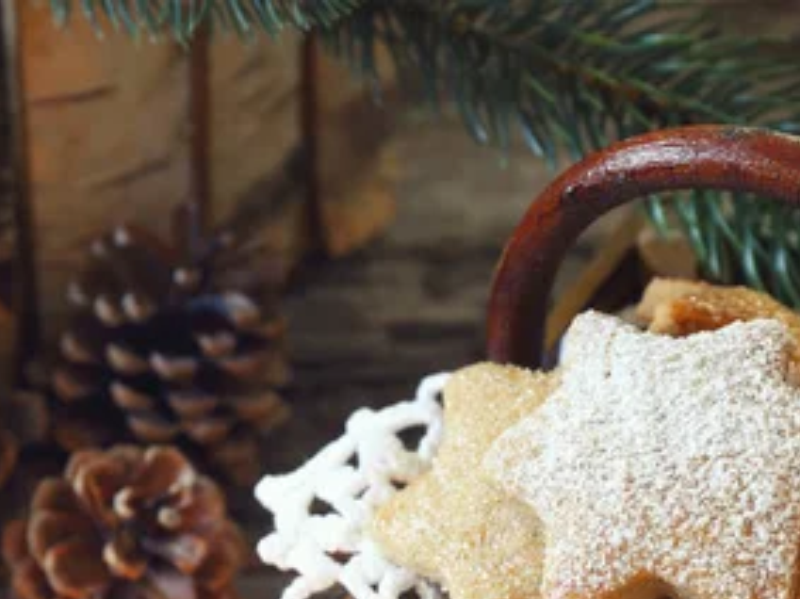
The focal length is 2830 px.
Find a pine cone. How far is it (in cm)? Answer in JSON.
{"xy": [171, 351], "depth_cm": 60.6}
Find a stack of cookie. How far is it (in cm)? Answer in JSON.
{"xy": [727, 572], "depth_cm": 45.1}
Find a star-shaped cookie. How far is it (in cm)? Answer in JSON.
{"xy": [682, 473], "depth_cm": 46.0}
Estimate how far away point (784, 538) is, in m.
0.452
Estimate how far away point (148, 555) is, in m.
0.581
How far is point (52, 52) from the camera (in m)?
0.583
